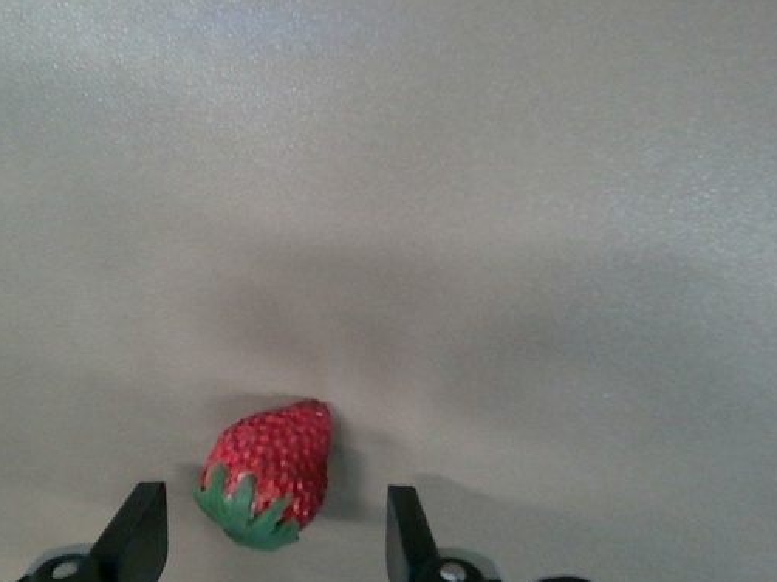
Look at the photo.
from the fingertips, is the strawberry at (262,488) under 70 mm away Yes
